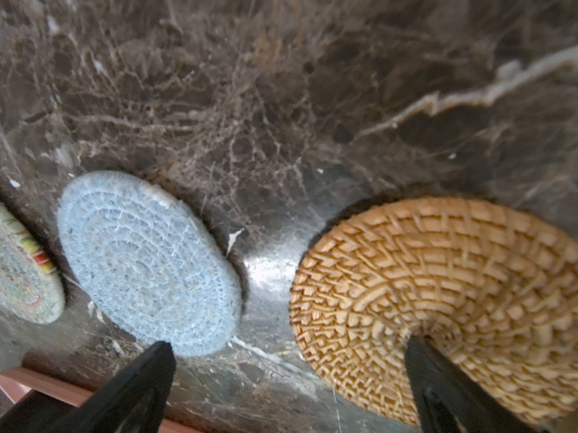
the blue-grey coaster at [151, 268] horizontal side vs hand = left
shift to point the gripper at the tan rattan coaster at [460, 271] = 5 centimeters to the right and 4 centimeters up
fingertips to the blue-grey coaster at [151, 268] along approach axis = 3 centimeters
